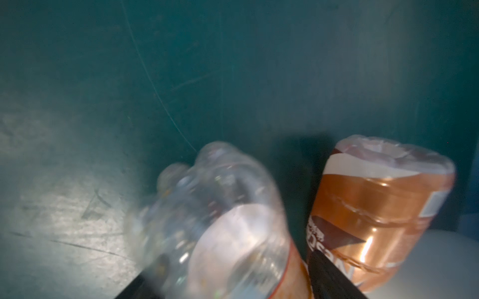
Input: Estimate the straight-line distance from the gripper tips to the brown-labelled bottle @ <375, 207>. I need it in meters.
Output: 0.08
